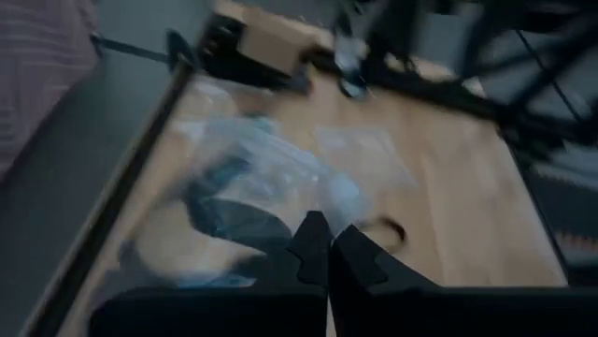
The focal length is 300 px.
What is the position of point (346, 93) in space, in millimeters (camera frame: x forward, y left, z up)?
(662, -99, 170)

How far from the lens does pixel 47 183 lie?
1.07 meters

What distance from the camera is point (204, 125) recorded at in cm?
49.7

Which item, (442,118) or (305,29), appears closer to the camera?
(442,118)

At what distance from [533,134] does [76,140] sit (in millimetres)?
1556

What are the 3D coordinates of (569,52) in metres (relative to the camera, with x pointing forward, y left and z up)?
(0.601, -0.539, 0.237)

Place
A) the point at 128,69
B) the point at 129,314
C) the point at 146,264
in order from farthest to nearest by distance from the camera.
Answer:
the point at 128,69 > the point at 146,264 > the point at 129,314

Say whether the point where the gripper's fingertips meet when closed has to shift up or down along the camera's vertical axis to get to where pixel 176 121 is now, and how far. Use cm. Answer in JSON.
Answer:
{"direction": "up", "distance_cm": 10.1}

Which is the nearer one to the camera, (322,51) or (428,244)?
(428,244)

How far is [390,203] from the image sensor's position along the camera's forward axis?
1.697 feet

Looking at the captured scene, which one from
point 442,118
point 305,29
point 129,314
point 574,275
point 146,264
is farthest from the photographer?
point 305,29

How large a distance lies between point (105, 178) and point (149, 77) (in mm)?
630

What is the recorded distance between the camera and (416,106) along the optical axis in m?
0.70

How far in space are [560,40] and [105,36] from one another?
1.94 m

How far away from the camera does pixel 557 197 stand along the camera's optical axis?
5.762ft

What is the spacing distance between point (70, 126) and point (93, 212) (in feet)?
3.65

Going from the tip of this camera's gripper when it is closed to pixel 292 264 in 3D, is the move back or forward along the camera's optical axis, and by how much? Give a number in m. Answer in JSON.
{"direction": "back", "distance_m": 0.041}

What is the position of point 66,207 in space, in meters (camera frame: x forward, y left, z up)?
(1.037, 0.812, -0.126)

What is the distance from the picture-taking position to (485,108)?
2.464 feet

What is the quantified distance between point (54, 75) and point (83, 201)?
0.47 metres

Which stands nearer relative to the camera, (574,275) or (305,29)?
(574,275)

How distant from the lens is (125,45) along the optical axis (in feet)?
5.35

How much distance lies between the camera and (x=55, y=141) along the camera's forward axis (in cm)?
116.8

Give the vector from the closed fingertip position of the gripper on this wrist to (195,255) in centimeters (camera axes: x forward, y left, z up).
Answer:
(27.6, 14.5, -8.8)

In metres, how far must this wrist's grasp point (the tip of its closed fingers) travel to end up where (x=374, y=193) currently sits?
0.43

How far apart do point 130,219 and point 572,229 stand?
6.921ft

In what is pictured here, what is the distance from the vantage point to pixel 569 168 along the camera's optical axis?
196.7 centimetres
